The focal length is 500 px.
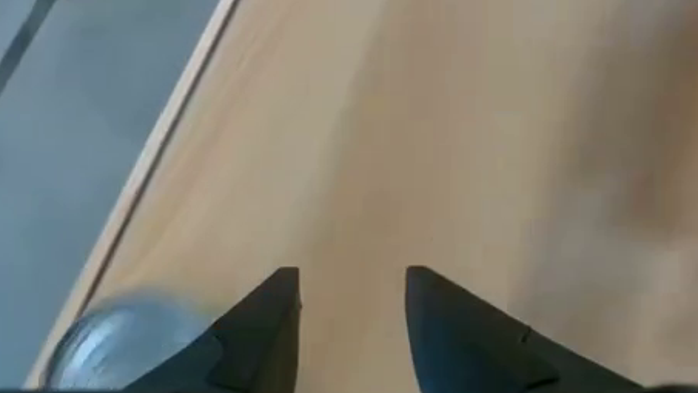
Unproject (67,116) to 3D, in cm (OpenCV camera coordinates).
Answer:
(-78.9, -22.5, 134.0)

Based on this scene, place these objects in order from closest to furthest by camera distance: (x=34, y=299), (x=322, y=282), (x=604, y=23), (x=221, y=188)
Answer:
(x=322, y=282), (x=221, y=188), (x=604, y=23), (x=34, y=299)

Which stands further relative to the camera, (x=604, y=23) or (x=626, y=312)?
(x=604, y=23)

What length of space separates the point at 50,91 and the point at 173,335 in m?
1.455

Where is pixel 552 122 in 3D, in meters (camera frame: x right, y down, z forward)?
(0.100, -0.036, 0.254)

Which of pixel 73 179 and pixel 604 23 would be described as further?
pixel 73 179

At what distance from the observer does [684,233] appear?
26.9cm

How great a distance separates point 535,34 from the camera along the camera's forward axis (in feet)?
0.891

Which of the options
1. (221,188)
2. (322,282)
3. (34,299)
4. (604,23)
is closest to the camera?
(322,282)

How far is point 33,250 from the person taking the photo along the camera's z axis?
1.222 meters

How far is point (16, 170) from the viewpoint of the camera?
1.309 meters

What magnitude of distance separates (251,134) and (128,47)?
1.308m

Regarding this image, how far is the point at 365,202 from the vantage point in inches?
9.92

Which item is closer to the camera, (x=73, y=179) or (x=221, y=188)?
(x=221, y=188)

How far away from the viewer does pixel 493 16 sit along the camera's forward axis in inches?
10.99

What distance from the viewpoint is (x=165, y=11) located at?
140.0 cm

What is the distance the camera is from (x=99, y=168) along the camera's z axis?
1269mm

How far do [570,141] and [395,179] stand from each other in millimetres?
113

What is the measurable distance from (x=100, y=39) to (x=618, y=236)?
4.951 feet

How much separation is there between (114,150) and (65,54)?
1.282 ft

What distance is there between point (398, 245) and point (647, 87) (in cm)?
18.1

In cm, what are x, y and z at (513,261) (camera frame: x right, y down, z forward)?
(7.5, 3.0, 23.3)

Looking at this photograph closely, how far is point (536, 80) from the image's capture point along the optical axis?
0.860 feet
